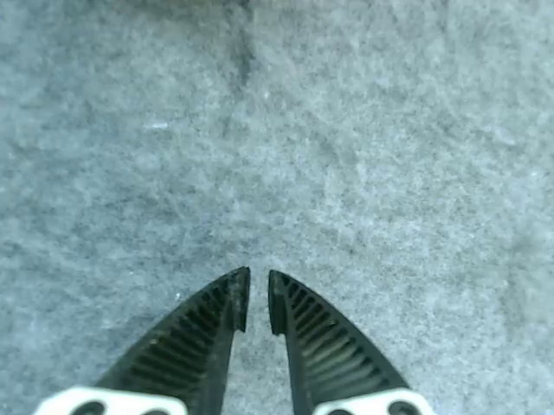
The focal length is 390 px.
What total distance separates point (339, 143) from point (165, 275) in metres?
0.073

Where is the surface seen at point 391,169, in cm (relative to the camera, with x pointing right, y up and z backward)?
(3.7, 1.4, -14.0)

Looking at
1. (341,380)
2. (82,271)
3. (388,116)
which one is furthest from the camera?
(388,116)

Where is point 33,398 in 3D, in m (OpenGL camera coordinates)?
(-0.075, -0.056, -0.115)

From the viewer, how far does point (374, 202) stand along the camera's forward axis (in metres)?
0.138

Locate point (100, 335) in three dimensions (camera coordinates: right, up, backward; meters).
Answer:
(-0.057, -0.039, -0.120)

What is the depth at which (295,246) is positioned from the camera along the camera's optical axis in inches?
5.20

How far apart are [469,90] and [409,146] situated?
0.033 meters

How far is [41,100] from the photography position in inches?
4.82

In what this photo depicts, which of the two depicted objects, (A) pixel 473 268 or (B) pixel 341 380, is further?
(A) pixel 473 268

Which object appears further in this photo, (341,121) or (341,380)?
(341,121)

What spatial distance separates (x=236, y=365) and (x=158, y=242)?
1.84 inches

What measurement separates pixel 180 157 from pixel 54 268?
0.166ft

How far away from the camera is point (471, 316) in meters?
0.141

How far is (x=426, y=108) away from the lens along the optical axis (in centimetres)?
14.4

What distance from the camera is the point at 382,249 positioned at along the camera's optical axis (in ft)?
0.451

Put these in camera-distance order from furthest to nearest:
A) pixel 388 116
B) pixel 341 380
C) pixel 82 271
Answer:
pixel 388 116 → pixel 82 271 → pixel 341 380

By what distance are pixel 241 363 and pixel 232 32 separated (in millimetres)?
111

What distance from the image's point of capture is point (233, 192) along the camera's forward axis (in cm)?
13.0

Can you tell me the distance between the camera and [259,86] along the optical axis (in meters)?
0.135

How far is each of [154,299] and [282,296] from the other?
0.044 metres

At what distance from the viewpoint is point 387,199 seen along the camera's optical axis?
0.139 meters

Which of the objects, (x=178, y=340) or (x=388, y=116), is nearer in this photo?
(x=178, y=340)
